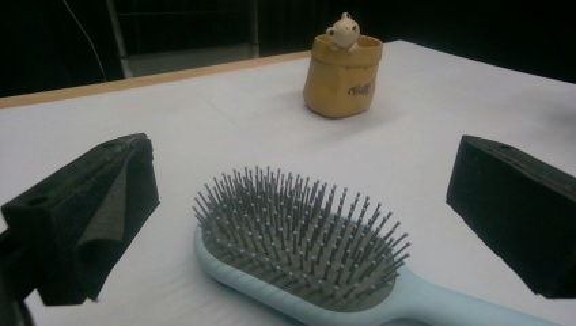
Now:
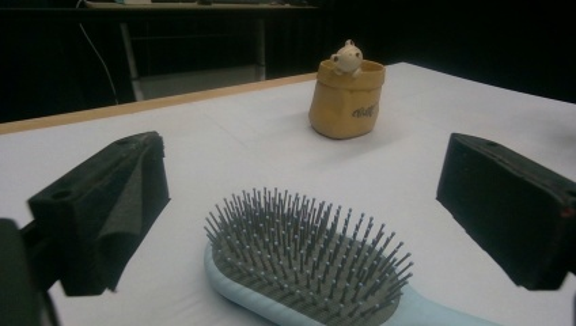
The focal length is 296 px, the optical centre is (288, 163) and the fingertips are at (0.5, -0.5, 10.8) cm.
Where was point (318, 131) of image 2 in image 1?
[313, 109]
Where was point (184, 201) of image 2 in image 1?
[172, 182]
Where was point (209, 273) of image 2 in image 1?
[199, 255]
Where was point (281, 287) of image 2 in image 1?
[274, 269]
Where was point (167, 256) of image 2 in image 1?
[155, 237]
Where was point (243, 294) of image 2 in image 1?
[234, 276]
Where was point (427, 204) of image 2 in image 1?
[424, 184]
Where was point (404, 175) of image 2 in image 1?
[400, 155]
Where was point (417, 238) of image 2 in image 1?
[414, 218]
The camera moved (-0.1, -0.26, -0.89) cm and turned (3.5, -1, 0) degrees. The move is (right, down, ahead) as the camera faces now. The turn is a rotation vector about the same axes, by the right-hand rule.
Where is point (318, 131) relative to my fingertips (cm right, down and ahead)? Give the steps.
In image 1: (313, 109)
Lens distortion: small
Corrected for the turn = (313, 109) rotated by (-3.5, 1, 0) degrees = (318, 127)
Parallax in y = 127 - 131 = -4 px, too small to triangulate
Estimated depth ≈ 35.1 cm
Right of the camera = (x - centre x) * depth / focal length = (318 - 288) * 35.1 / 296 = 3.6 cm
Down from the camera = (y - centre y) * depth / focal length = (131 - 163) * 35.1 / 296 = -3.8 cm
Offset = (right, down, depth) - fingertips = (3.6, -3.8, 35.1) - (0.5, -0.5, 10.8) = (3.1, -3.3, 24.3) cm
If I closed now, would that point be between the fingertips? no
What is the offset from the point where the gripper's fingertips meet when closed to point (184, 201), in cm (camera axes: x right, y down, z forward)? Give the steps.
In image 1: (172, 182)
Lens distortion: small
Corrected for the turn = (172, 182) rotated by (-3.5, 1, 0) degrees = (177, 200)
Parallax in x = 177 - 184 = -7 px, too small to triangulate
Estimated depth ≈ 23.6 cm
Right of the camera = (x - centre x) * depth / focal length = (184 - 288) * 23.6 / 296 = -8.3 cm
Down from the camera = (y - centre y) * depth / focal length = (201 - 163) * 23.6 / 296 = 3.0 cm
Offset = (right, down, depth) - fingertips = (-8.3, 3.0, 23.6) - (0.5, -0.5, 10.8) = (-8.8, 3.5, 12.8) cm
If I closed now, would that point be between the fingertips? no
